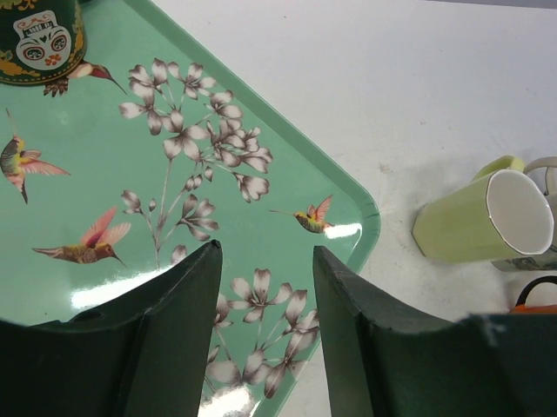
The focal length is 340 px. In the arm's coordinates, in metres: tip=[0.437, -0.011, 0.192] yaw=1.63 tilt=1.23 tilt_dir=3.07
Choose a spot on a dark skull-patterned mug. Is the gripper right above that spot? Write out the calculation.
Dark skull-patterned mug: pixel (39, 39)
Spot straight below the gripper: (208, 288)
Offset right in the image ≈ -0.149 m
Offset up in the image ≈ 0.172 m
Image right, in the arm's axes = (cos(yaw), sin(yaw)) = (cos(1.63), sin(1.63)) = (-0.059, 0.998)
Image up, in the arm's axes = (-sin(yaw), cos(yaw)) = (-0.998, -0.059)
Move = offset right * image right + offset up * image up = -0.149 * (-0.059, 0.998) + 0.172 * (-0.998, -0.059) = (-0.163, -0.159) m
Target = tip + move = (0.437, -0.011) + (-0.163, -0.159) = (0.274, -0.170) m
Length of the move = sqrt((-0.163)^2 + (-0.159)^2) = 0.228 m
Lined up (within 0.02 m)? 0.228 >= 0.02, so no
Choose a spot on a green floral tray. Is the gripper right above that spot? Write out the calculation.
Green floral tray: pixel (104, 147)
Spot straight below the gripper: (208, 288)
Offset right in the image ≈ -0.102 m
Offset up in the image ≈ 0.118 m
Image right, in the arm's axes = (cos(yaw), sin(yaw)) = (cos(1.63), sin(1.63)) = (-0.059, 0.998)
Image up, in the arm's axes = (-sin(yaw), cos(yaw)) = (-0.998, -0.059)
Move = offset right * image right + offset up * image up = -0.102 * (-0.059, 0.998) + 0.118 * (-0.998, -0.059) = (-0.112, -0.109) m
Target = tip + move = (0.437, -0.011) + (-0.112, -0.109) = (0.325, -0.120) m
Length of the move = sqrt((-0.112)^2 + (-0.109)^2) = 0.156 m
Lined up (within 0.02 m)? 0.156 >= 0.02, so no
